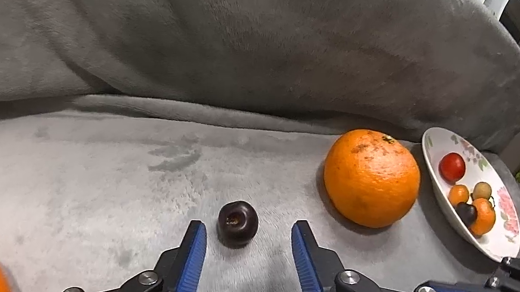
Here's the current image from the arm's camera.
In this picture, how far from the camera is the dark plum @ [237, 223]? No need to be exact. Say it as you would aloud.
fourteen centimetres
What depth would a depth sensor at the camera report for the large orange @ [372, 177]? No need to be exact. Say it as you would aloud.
fifteen centimetres
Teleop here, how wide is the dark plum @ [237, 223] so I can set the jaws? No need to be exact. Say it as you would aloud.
two centimetres
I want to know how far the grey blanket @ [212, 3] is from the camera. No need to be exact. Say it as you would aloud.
fourteen centimetres
